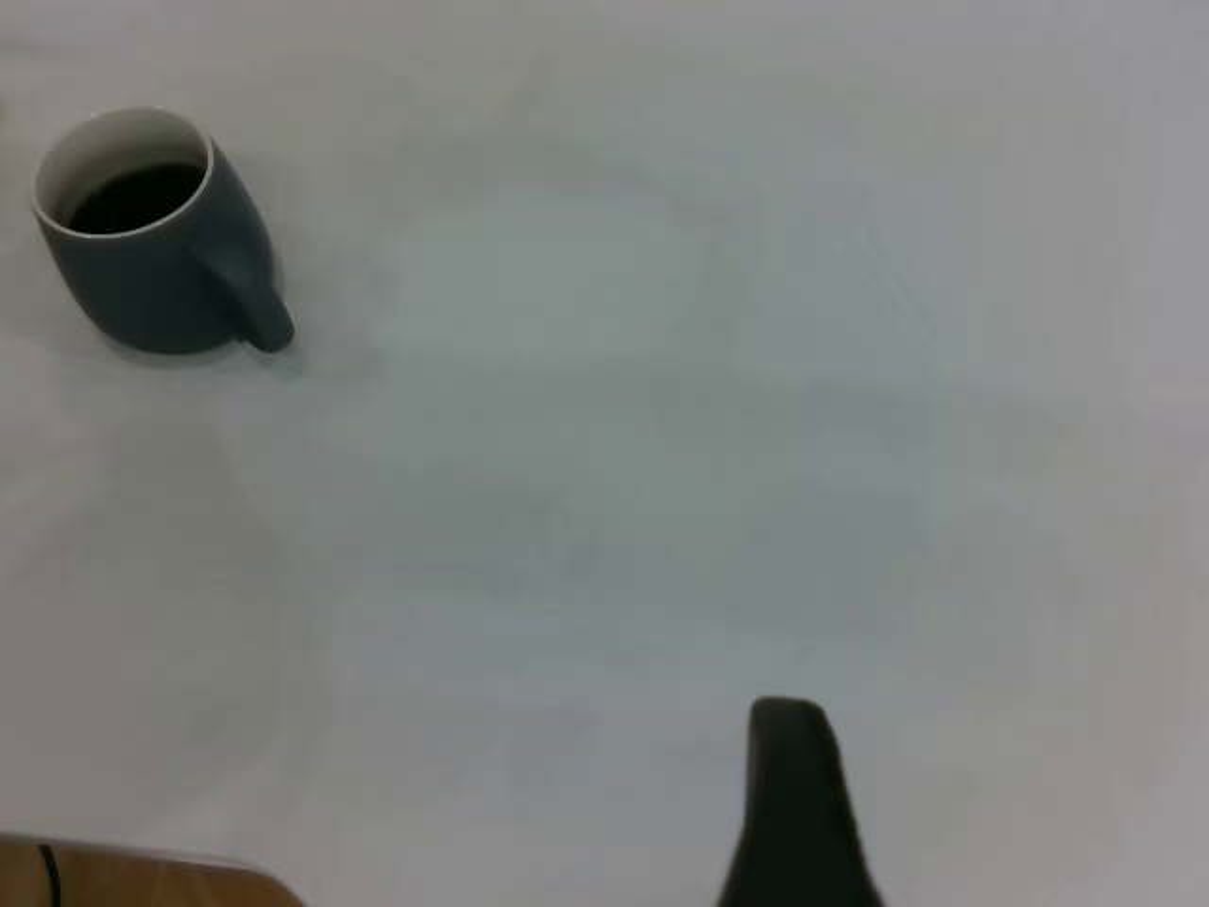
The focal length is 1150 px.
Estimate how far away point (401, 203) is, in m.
0.635
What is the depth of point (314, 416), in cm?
56.6
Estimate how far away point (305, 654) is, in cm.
50.6
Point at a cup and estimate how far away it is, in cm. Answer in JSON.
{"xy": [144, 265], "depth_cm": 52.9}
